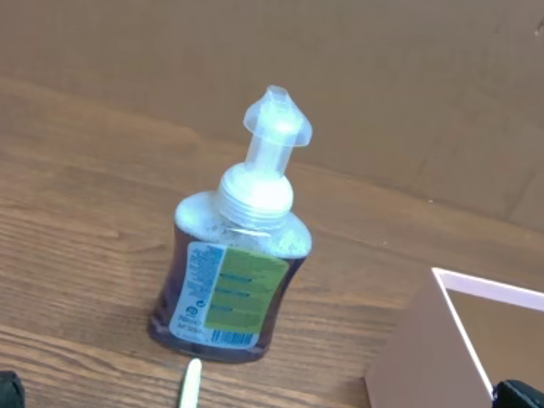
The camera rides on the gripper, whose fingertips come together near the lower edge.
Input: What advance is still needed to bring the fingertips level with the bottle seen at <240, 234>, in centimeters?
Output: 15.8 cm
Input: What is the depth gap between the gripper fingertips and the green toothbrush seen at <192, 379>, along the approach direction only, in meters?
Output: 0.144 m
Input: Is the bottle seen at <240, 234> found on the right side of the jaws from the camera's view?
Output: nope
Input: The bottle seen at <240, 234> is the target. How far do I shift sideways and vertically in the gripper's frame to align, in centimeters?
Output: 1.1 cm left, 4.4 cm down
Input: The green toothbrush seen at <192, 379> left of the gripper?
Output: yep
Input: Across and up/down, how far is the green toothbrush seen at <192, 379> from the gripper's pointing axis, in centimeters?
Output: 4.0 cm left, 13.3 cm down
